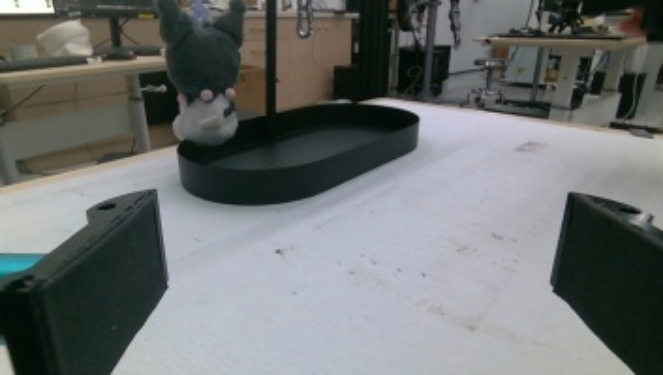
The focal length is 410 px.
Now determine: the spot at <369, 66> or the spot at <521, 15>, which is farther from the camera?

spot at <521, 15>

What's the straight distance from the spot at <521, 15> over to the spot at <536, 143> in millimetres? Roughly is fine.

4246

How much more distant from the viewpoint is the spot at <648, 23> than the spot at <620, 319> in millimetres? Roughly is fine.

252

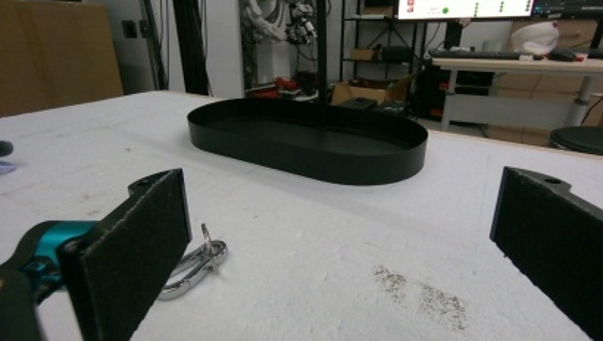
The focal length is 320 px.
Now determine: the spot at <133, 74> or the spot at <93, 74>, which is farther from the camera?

spot at <133, 74>

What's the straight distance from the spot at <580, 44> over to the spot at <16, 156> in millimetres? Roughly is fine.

2124

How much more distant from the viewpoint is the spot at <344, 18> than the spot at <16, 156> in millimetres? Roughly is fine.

2653

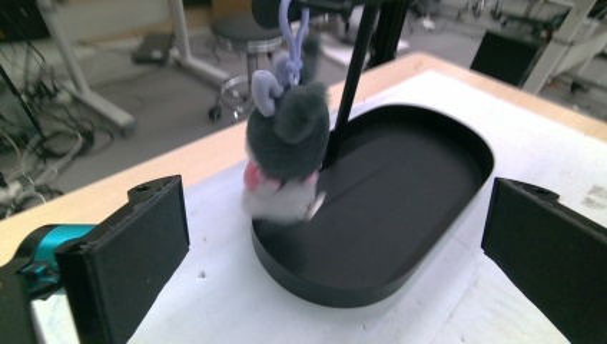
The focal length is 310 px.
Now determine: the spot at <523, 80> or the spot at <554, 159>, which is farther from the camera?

spot at <523, 80>

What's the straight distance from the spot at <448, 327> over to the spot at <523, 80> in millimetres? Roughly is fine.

2008

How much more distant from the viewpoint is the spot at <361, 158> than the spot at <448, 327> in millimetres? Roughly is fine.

134

